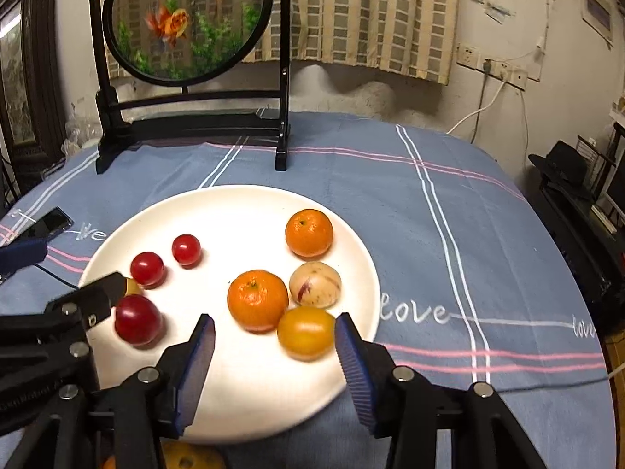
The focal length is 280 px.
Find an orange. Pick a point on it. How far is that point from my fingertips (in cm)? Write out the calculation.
Where the fingertips would meet: pixel (278, 326), depth ≈ 12.9 cm
Orange: pixel (258, 300), depth ≈ 19.4 cm
Forward = object depth − fingertip depth = 19.4 − 12.9 = 6.5 cm
Right of the fingertips ≈ -1.4 cm
Down from the fingertips ≈ -0.1 cm
Total distance = √(forward² + right² + down²) = √(6.5² + (-1.4)² + (-0.1)²) = 6.6 cm
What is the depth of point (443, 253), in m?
0.264
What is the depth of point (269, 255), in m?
0.269
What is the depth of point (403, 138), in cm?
46.7
